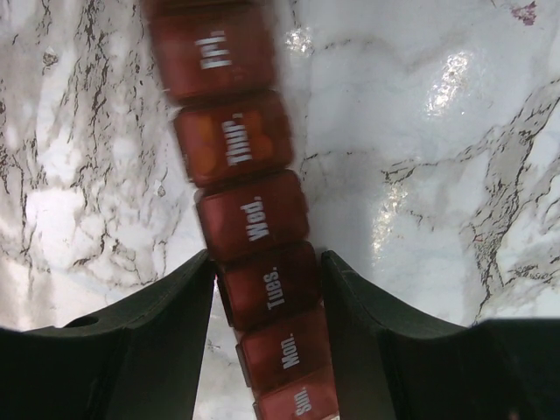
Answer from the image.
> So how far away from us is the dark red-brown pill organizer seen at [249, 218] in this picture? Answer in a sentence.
The dark red-brown pill organizer seen at [249, 218] sits 12.6cm from the camera.
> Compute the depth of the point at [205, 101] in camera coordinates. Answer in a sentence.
The distance from the camera to the point at [205, 101] is 11.6cm.
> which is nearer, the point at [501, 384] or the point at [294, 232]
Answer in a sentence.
Measured from the camera, the closer of the point at [501, 384] and the point at [294, 232] is the point at [501, 384].
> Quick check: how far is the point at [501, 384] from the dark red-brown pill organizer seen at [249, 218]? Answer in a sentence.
Taking depth into account, the point at [501, 384] and the dark red-brown pill organizer seen at [249, 218] are 10.1cm apart.
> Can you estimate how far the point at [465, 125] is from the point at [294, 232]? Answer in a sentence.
The Euclidean distance from the point at [294, 232] to the point at [465, 125] measures 7.8cm.
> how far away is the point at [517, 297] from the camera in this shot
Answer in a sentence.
Relative to the camera, the point at [517, 297] sits at a depth of 14.9cm.
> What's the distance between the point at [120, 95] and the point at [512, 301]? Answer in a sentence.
In the real scene, the point at [120, 95] and the point at [512, 301] are separated by 19.0cm, point to point.
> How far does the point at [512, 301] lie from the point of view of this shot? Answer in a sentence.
The point at [512, 301] has a depth from the camera of 14.9cm.
